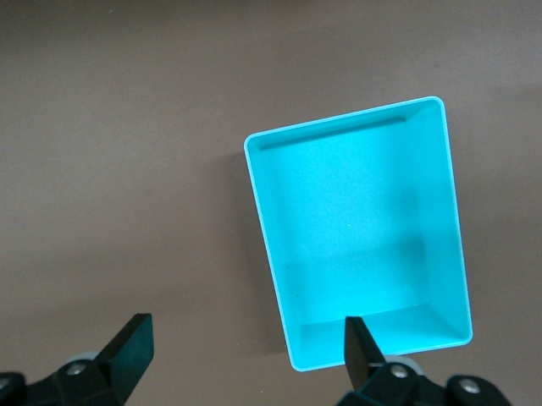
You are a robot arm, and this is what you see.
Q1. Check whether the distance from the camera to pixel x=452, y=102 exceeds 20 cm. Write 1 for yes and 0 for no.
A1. 1

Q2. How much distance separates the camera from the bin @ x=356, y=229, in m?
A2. Approximately 0.508 m.

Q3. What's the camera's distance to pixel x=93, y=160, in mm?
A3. It's roughly 512 mm from the lens.

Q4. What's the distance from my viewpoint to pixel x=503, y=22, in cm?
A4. It's about 46.4 cm away.

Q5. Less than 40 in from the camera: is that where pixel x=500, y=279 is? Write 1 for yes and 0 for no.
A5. 1

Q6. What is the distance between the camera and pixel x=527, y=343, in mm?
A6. It's roughly 521 mm from the lens.

